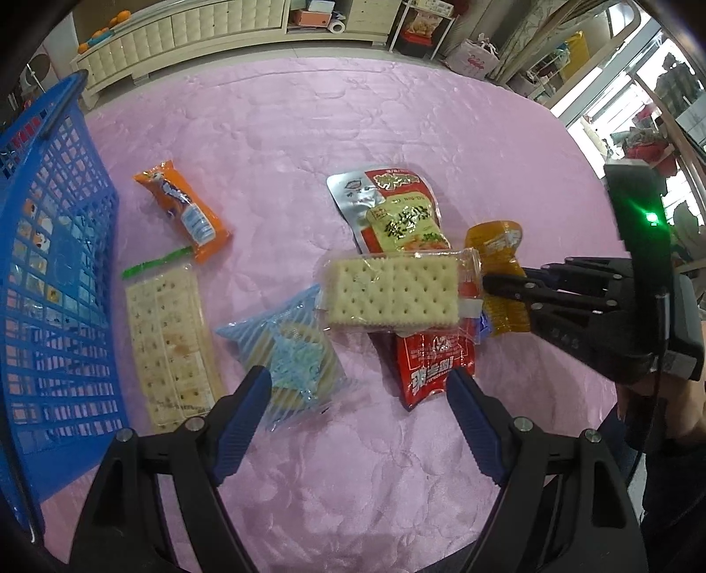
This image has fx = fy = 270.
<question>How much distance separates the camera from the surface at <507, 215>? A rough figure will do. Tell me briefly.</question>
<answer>The estimated depth of the surface at <507, 215> from the camera is 0.23 metres.</answer>
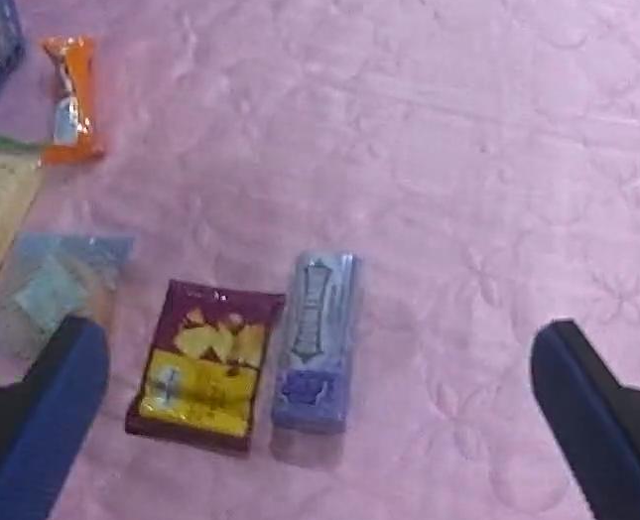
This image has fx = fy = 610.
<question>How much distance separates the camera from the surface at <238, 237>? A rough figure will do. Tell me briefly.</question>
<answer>The estimated depth of the surface at <238, 237> from the camera is 0.29 metres.</answer>
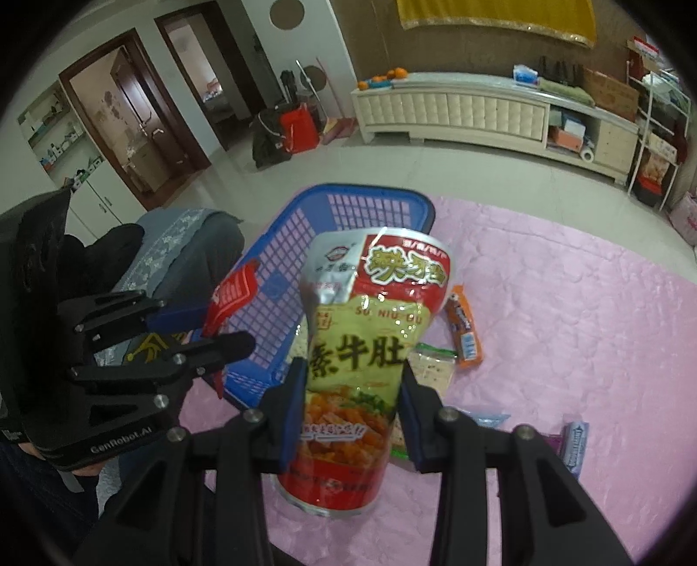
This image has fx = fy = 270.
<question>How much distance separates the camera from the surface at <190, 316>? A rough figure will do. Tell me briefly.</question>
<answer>The estimated depth of the surface at <190, 316> from the camera is 0.14 metres.</answer>
